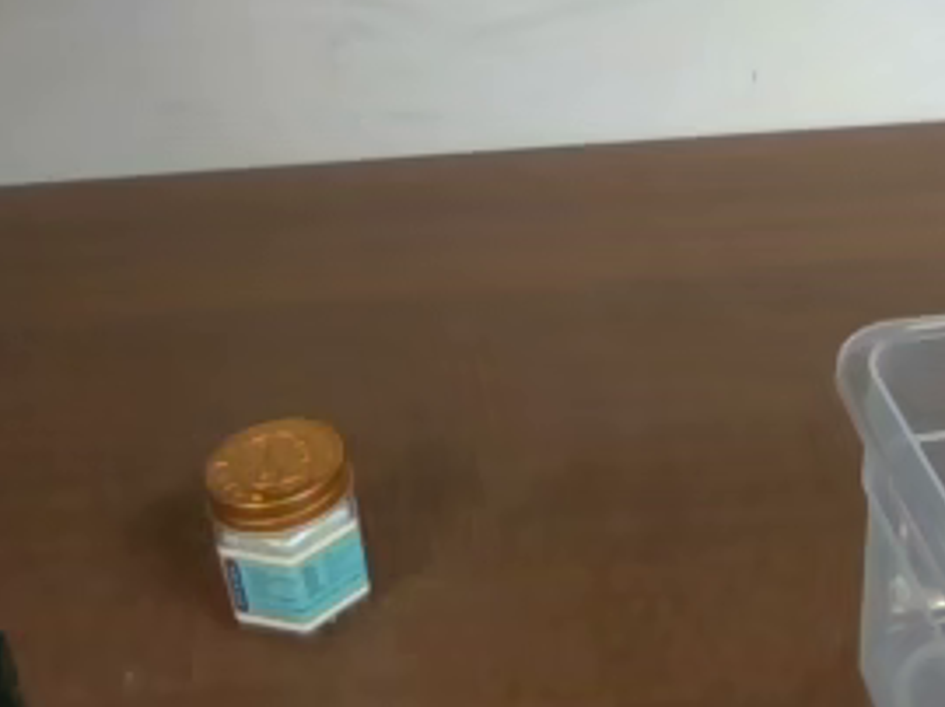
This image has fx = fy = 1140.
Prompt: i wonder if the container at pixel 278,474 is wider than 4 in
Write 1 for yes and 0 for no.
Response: 0

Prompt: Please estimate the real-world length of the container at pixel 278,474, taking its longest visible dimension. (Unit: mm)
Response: Roughly 59 mm.

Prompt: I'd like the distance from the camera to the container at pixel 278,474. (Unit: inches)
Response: 12.1 in, roughly.

